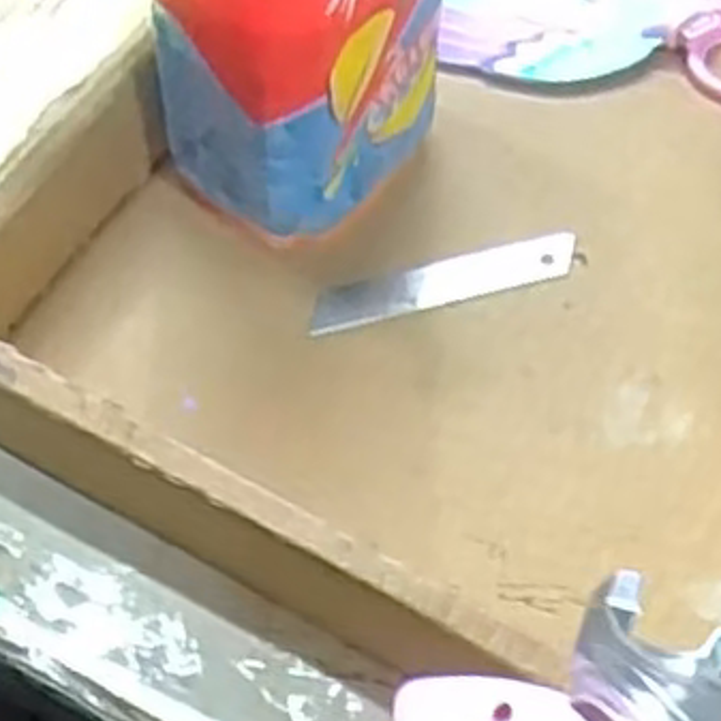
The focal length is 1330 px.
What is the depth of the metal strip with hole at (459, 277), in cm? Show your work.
Endpoints: (312, 316), (576, 250)
Physical size: about 9.7 cm
Apparent size = sqrt((576 - 312)^2 + (316 - 250)^2) = 272 px
Depth = focal length * physical size / apparent size = 1330 * 9.7 / 272 = 47.4 cm
